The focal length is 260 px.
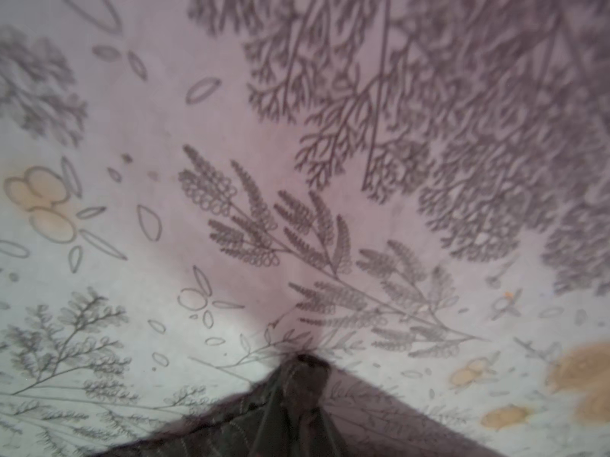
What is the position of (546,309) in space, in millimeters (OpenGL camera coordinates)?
(78, -24, -84)

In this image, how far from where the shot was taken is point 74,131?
0.163 feet

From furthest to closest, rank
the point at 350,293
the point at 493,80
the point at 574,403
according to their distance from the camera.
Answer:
the point at 574,403, the point at 350,293, the point at 493,80

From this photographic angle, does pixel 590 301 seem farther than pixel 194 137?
Yes

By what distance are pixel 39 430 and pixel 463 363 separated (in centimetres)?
16.8

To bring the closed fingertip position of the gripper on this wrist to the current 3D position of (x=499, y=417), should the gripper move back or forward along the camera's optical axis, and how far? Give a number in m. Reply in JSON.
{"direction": "forward", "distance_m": 0.025}

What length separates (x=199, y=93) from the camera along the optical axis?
0.160 ft

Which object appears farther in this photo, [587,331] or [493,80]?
[587,331]

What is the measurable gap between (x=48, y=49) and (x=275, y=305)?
2.70 inches

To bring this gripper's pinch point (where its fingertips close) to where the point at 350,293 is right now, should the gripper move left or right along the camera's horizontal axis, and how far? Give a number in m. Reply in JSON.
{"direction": "right", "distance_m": 0.017}

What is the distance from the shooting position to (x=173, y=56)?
46 millimetres

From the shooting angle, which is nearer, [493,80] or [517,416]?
[493,80]

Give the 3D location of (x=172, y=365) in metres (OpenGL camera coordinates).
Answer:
(-0.045, -0.043, -0.083)

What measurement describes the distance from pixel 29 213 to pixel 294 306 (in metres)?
0.067

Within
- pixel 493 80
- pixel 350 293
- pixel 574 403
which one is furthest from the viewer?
pixel 574 403

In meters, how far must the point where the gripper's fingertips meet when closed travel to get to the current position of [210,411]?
0.036

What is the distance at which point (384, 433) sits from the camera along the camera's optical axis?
116mm

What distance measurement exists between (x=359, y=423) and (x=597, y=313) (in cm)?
9.3

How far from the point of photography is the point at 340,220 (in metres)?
0.063

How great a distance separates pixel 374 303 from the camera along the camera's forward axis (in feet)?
0.253

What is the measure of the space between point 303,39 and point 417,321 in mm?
78

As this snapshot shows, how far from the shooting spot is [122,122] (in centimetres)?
5.0

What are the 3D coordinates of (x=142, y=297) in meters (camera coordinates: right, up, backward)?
(-0.046, -0.018, -0.069)

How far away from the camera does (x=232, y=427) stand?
96 millimetres

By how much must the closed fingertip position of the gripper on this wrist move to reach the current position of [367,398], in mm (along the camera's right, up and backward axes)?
(29, -10, -9)

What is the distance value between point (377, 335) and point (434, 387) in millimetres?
42

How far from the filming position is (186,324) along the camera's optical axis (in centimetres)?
7.5
